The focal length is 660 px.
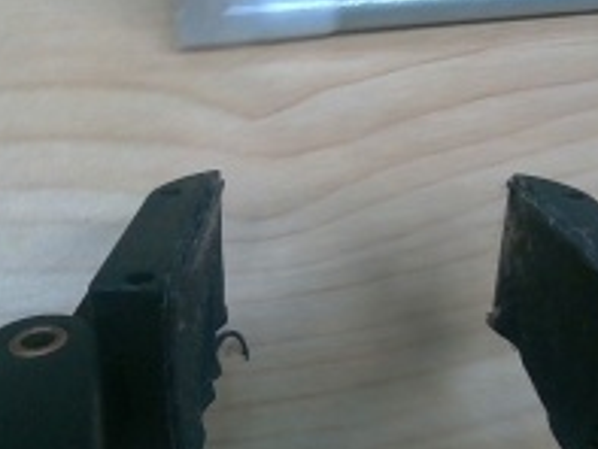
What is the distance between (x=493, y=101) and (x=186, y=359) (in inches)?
4.09

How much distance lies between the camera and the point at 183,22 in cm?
14.3

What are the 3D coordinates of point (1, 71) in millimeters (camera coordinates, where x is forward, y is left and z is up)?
(142, 65, 33)

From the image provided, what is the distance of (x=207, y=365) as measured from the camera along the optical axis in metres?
0.090

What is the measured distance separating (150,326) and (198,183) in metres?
0.031

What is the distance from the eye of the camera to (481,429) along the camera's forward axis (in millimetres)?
115

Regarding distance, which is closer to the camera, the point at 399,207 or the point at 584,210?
the point at 584,210

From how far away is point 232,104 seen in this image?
0.472 ft

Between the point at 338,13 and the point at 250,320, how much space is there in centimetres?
7.6

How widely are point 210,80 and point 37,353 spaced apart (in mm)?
92

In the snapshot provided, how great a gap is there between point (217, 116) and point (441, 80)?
5.3 centimetres

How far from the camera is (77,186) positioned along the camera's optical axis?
0.130m

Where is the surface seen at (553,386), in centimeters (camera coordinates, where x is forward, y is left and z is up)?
(8.6, -3.3, -2.1)

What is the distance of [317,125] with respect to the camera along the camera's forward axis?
143 mm

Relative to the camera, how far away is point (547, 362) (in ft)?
0.288

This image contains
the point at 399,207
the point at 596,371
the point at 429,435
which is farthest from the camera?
the point at 399,207

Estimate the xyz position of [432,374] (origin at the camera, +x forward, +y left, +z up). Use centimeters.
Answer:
(11.9, -2.4, -2.7)

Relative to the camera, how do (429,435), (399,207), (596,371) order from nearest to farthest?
(596,371), (429,435), (399,207)

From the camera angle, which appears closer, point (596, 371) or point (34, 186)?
point (596, 371)

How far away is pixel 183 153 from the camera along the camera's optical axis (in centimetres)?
13.7

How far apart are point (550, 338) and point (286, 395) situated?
0.156ft

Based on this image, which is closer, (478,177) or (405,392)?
(405,392)

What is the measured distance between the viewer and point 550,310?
8.6cm
